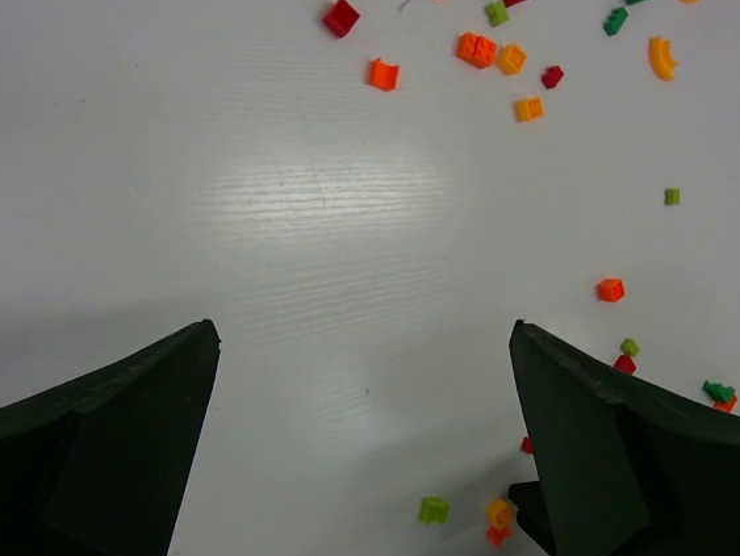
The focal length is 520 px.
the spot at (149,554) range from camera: 4.3 in
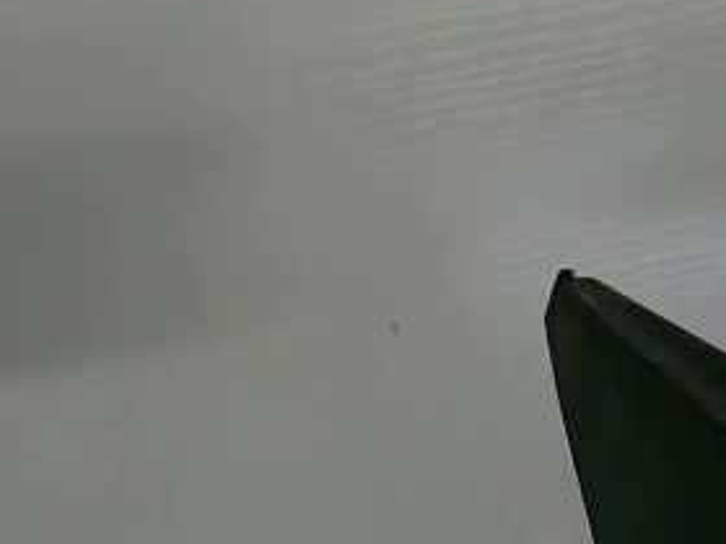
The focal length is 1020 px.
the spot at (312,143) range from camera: 11.2 in
